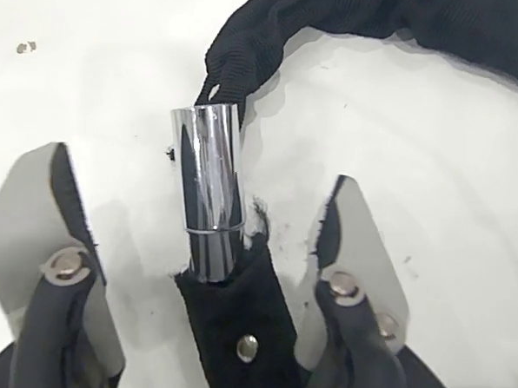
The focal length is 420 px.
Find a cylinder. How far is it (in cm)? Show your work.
Position in the image: (207, 132)
Endpoints: (204, 105), (214, 282)
Apparent size = sqrt((214 - 204)^2 + (282 - 105)^2) = 177 px
Actual size: about 4.8 cm
Depth = focal length * actual size / apparent size = 420 * 4.8 / 177 = 11.4 cm
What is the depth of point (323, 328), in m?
0.084
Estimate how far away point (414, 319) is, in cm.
12.3
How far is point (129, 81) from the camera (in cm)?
16.6
